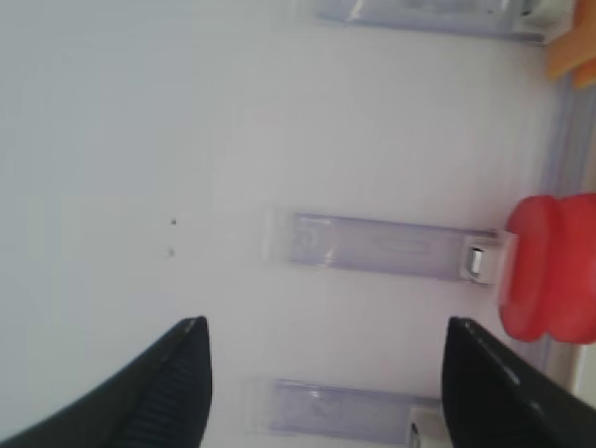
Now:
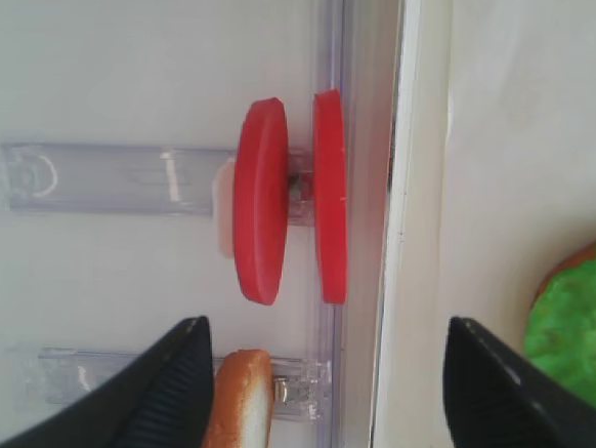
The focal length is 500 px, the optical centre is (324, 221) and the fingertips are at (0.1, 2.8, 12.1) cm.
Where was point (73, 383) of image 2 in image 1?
[297, 412]
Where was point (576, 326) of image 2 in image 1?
out of view
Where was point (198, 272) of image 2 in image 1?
[430, 324]
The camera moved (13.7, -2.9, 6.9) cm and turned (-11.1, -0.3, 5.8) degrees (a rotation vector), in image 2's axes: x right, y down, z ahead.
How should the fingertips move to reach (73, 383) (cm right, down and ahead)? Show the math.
Match in image 1: (297, 412)
Lens distortion: small
Without the rotation = (297, 412) rotated by (11.1, 0.3, -5.8) degrees = (315, 309)
Disparity in x = 315 − 73 = 242 px
Pixels from centre = 315 − 324 = -9 px
Depth = (focal length × move right − pixels from centre × move ahead) ÷ disparity = (500 × 13.7 − (-9) × 6.9) ÷ 242 = (6850 − (-62.1)) ÷ 242 = 6912.1 ÷ 242 = 28.6 cm
Right of the camera ≈ -14.2 cm
Down from the camera ≈ 9.2 cm
Offset = (right, down, depth) − fingertips = (-14.2, 9.2, 28.6) − (0.1, 2.8, 12.1) = (-14.3, 6.4, 16.5) cm
Between the fingers? no
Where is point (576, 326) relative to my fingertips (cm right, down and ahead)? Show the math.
Match in image 1: out of view, so can't triangulate
Estimated depth ≈ 23.8 cm
Right of the camera ≈ 11.8 cm
Down from the camera ≈ 5.0 cm
Offset = (right, down, depth) − fingertips = (11.8, 5.0, 23.8) − (0.1, 2.8, 12.1) = (11.7, 2.2, 11.7) cm
Between the fingers? no
